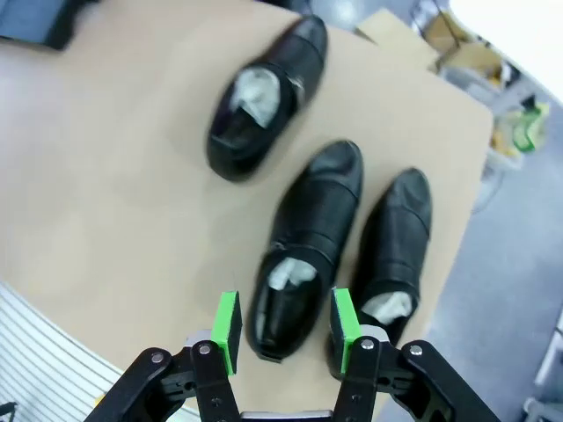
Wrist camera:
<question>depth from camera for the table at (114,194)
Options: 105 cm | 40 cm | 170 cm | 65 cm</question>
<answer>40 cm</answer>
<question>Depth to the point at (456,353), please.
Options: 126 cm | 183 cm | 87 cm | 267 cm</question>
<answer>126 cm</answer>
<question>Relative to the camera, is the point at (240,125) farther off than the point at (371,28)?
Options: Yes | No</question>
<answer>No</answer>
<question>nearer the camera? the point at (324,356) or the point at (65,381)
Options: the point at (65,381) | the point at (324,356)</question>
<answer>the point at (324,356)</answer>
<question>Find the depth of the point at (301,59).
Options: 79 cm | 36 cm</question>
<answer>36 cm</answer>
